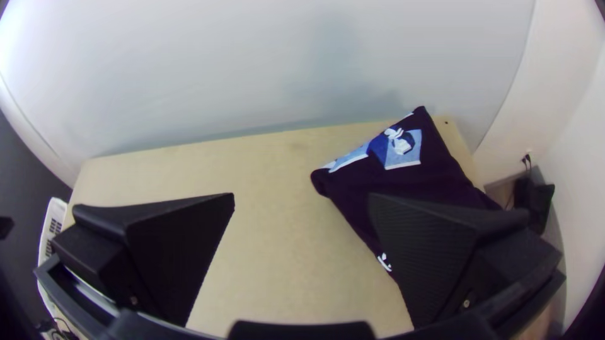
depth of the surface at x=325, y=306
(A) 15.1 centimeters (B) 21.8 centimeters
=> B
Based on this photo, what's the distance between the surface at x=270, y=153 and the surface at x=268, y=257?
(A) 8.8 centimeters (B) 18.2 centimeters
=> B
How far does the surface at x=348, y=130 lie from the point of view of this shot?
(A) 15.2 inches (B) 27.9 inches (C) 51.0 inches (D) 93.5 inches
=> A
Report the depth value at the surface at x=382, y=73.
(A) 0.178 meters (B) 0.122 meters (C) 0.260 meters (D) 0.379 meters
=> D
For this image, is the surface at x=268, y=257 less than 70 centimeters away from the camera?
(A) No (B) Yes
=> B
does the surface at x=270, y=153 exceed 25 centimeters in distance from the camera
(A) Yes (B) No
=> A
